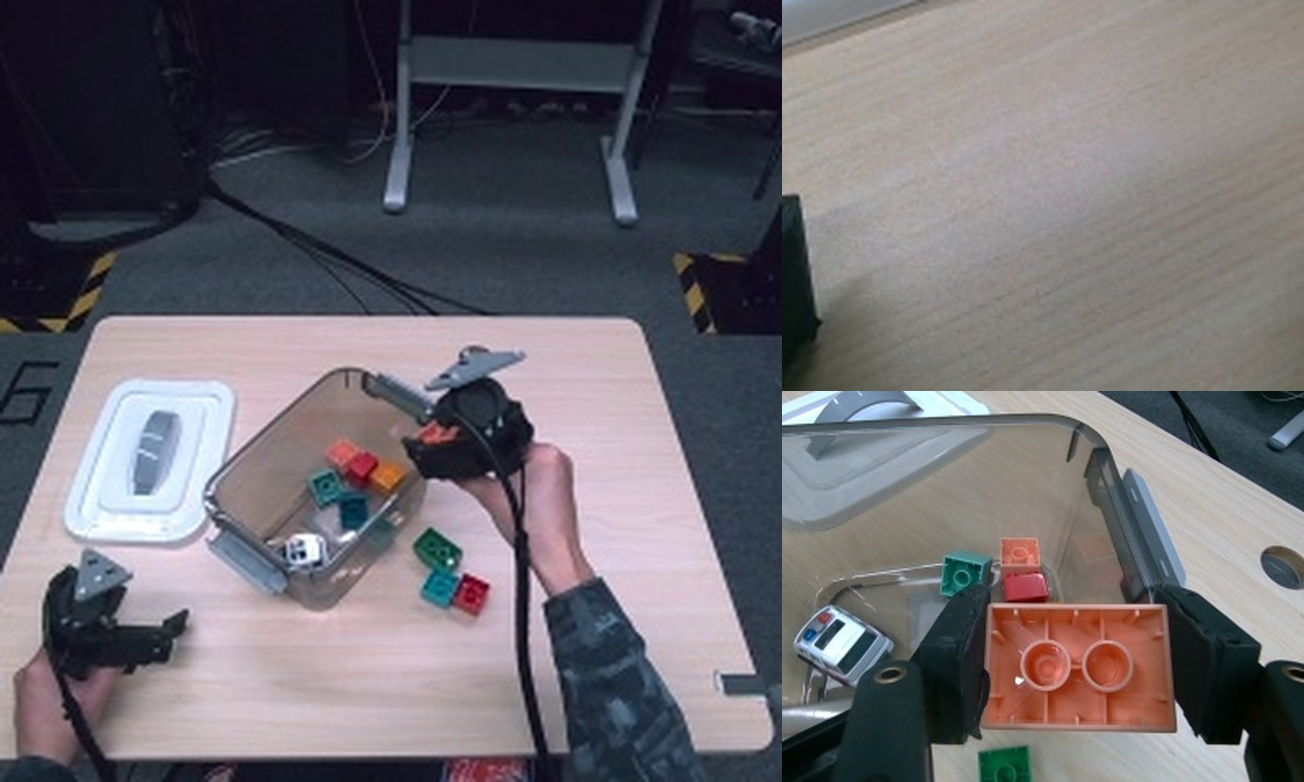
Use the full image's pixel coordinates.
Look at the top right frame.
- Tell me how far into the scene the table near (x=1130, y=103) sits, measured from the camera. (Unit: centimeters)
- around 11.8 cm
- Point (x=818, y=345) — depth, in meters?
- around 0.099 m
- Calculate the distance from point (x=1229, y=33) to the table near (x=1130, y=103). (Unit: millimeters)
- around 26 mm
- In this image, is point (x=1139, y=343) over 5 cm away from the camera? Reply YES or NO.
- YES
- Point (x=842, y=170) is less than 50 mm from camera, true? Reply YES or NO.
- NO
